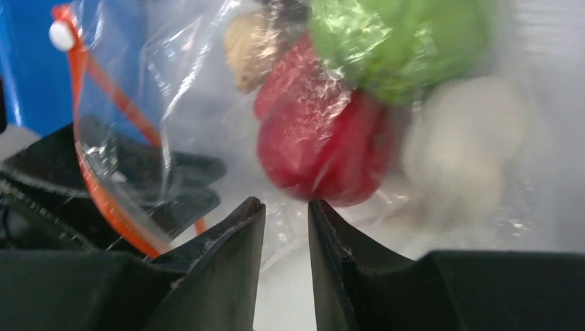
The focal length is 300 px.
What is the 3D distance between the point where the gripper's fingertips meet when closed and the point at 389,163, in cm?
5.9

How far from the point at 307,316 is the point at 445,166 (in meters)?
0.207

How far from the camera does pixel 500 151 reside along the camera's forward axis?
4.85 inches

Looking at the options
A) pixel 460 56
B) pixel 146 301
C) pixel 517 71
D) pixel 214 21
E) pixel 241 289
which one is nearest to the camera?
pixel 146 301

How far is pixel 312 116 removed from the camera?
14.5 cm

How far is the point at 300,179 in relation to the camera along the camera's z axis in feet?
0.490

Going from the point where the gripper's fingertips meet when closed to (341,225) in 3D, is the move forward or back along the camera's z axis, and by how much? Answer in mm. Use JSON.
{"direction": "back", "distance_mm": 48}

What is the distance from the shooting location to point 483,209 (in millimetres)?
132

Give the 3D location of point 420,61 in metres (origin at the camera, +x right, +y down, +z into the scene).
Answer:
(0.052, -0.041, 0.118)

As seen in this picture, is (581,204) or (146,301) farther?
(581,204)

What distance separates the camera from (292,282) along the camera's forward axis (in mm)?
274

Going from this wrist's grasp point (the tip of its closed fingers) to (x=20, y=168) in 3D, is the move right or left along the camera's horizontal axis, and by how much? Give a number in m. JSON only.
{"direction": "left", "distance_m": 0.158}

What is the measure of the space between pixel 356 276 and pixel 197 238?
53 millimetres

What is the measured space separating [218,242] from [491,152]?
11.5 centimetres

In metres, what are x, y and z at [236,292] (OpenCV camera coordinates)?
(-0.014, 0.034, 0.078)

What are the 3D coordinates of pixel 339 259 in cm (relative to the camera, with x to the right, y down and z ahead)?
(1.2, 2.3, 7.1)

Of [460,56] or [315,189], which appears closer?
[460,56]

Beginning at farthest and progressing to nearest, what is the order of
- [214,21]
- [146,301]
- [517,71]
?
[214,21]
[517,71]
[146,301]

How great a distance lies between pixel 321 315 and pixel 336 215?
34mm

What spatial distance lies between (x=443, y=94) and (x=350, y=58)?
4.2 cm

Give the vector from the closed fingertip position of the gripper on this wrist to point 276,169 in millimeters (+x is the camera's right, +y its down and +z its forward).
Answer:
(-5, -16, 4)

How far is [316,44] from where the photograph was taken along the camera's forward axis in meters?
0.135

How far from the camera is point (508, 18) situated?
0.447 feet

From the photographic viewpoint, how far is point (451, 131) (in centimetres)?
12.6

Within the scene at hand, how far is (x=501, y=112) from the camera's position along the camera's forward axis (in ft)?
0.395

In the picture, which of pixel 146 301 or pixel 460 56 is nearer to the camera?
pixel 146 301

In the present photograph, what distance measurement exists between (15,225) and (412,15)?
0.853ft
